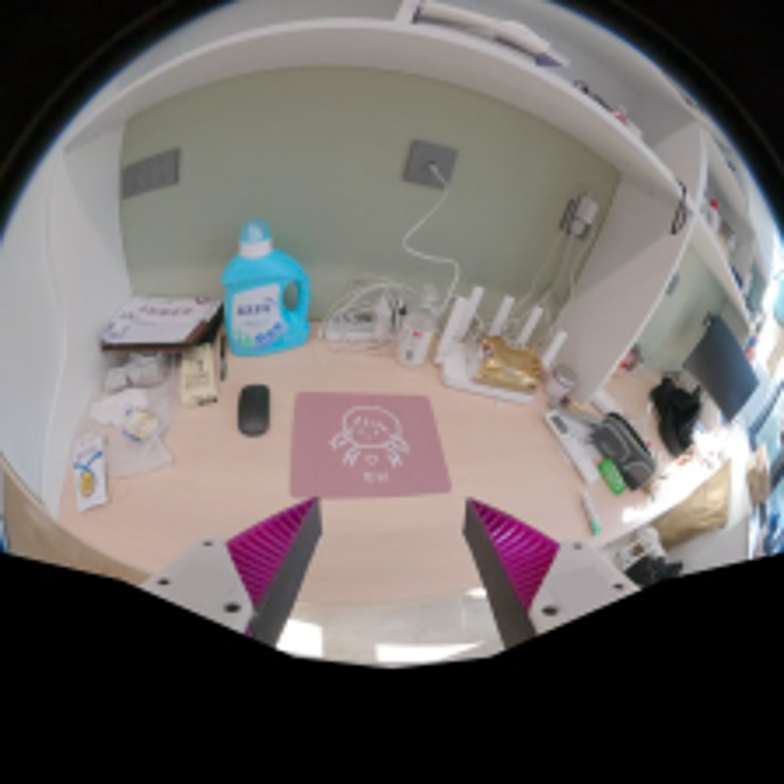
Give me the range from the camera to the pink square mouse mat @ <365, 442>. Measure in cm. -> 51.7 centimetres.
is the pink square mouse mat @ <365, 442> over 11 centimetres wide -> Yes.
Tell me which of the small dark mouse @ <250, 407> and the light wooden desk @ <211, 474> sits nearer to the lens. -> The light wooden desk.
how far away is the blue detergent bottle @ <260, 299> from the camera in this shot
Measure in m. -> 0.512 metres.
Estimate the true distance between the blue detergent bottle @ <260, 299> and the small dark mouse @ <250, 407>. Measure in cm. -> 20.0 centimetres.
